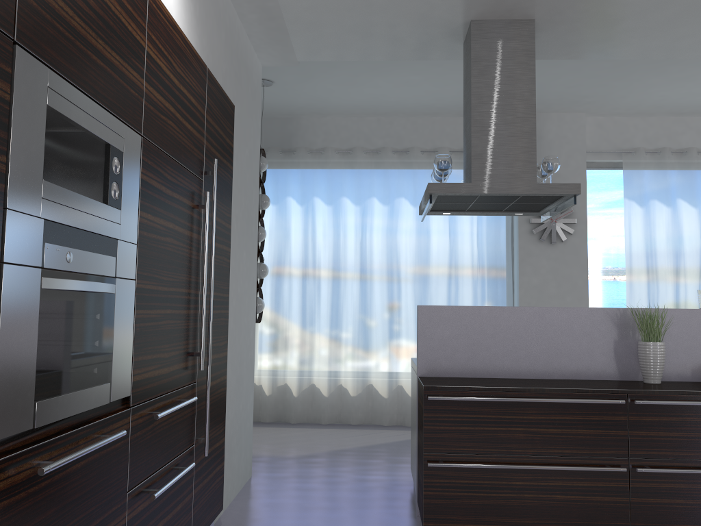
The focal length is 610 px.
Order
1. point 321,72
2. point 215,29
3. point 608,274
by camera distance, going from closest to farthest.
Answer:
point 215,29, point 321,72, point 608,274

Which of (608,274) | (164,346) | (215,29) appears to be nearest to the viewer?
(164,346)

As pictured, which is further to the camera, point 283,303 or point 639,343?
point 283,303

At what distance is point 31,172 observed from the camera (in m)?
1.55

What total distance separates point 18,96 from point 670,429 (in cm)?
335

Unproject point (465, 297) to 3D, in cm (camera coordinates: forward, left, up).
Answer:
(676, -128, -38)

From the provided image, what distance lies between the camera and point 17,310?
4.91 ft

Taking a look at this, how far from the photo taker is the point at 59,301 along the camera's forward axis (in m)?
1.70

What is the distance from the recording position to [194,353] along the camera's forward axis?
9.61 ft

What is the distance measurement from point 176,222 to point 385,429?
447 centimetres

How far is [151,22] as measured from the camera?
2.35 m

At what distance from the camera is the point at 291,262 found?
22.6ft

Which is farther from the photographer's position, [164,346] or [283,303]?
[283,303]

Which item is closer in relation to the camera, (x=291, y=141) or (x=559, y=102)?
(x=559, y=102)

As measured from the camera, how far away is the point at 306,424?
6.73 m

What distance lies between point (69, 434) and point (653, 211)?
6605 mm

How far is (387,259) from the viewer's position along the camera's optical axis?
680 cm

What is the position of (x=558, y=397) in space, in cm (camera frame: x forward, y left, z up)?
(330, -113, -73)

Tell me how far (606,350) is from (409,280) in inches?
125

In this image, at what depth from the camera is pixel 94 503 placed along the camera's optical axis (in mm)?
1913

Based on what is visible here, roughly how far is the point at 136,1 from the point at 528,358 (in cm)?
290

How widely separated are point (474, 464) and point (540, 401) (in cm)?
49

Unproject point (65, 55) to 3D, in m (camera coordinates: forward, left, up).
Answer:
(1.71, 0.80, 0.59)
